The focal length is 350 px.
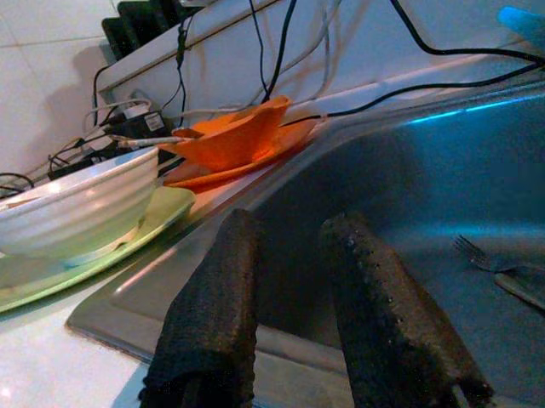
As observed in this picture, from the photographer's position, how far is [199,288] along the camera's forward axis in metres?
0.068

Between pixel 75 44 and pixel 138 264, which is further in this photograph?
pixel 75 44

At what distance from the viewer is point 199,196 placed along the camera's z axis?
1.250 ft

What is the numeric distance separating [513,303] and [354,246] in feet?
1.076

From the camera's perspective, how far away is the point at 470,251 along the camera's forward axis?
387 millimetres

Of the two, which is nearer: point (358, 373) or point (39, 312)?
point (358, 373)

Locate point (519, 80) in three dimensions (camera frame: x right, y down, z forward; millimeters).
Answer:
(270, -131, 371)

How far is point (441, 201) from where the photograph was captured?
1.322 ft

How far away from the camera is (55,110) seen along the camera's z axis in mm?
786

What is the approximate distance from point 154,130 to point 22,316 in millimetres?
550

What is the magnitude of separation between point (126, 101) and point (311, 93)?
47.9cm

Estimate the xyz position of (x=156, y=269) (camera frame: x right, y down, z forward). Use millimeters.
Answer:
(-81, 48, 236)

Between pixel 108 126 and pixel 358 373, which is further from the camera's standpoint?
pixel 108 126

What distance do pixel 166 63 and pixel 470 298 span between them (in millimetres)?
666

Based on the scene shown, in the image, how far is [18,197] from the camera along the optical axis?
32.0 centimetres

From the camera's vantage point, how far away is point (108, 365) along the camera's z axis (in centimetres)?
15.2

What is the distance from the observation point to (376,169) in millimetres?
407
